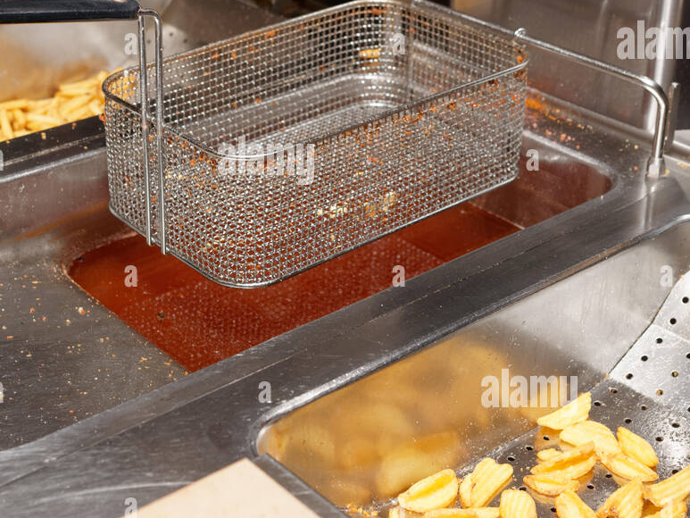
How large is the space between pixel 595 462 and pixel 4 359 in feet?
2.03

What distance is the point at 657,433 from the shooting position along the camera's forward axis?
1.21 metres

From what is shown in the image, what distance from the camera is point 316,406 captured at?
39.8 inches

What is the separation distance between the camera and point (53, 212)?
4.68 feet

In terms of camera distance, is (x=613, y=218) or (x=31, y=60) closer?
(x=613, y=218)

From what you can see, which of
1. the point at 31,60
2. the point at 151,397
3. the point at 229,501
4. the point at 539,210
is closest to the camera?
the point at 229,501

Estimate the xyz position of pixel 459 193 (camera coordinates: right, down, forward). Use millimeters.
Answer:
(128, -74, 1291)

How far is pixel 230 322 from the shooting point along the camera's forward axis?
1322 mm

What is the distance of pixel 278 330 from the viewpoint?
1.31 meters

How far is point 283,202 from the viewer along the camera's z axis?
44.5 inches

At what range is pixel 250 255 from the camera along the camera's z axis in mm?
1125

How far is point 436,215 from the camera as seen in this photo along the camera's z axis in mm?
1410

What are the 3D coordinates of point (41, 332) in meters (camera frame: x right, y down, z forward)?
(-0.34, 0.08, 1.25)

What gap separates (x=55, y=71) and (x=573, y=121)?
874 mm

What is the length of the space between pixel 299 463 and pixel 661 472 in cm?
38

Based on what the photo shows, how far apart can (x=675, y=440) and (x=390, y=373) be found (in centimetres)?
34

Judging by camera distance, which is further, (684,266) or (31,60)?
(31,60)

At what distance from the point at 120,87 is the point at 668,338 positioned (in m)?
0.67

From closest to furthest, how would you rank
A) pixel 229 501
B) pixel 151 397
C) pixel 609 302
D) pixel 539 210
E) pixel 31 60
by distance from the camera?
pixel 229 501 < pixel 151 397 < pixel 609 302 < pixel 539 210 < pixel 31 60

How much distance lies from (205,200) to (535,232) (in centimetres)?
37

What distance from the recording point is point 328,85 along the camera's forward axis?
1.52 meters

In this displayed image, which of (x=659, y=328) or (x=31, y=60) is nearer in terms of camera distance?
(x=659, y=328)

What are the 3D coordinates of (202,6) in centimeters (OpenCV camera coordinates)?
(-24, -43, 191)
